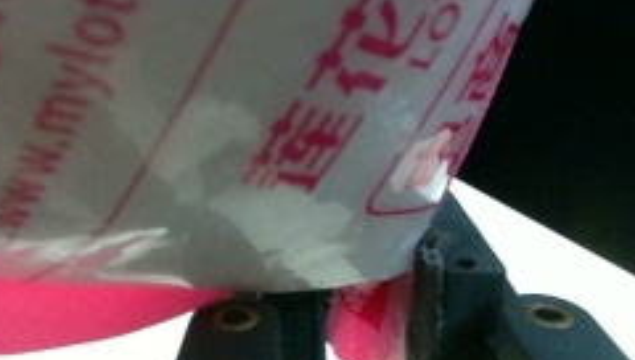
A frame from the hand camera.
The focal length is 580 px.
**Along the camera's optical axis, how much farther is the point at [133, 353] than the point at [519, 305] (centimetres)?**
The point at [133, 353] is farther from the camera than the point at [519, 305] by 9.6 centimetres.

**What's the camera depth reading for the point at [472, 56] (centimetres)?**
Relative to the camera, the point at [472, 56] sits at a depth of 6.2 centimetres.

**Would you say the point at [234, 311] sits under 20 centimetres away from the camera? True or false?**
true

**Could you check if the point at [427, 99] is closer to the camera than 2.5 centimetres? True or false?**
false

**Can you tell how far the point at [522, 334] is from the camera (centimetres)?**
The distance between the lens and the point at [522, 334] is 6.8 centimetres.

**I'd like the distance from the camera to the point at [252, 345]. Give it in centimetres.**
From the lens, the point at [252, 345] is about 6.7 centimetres away.

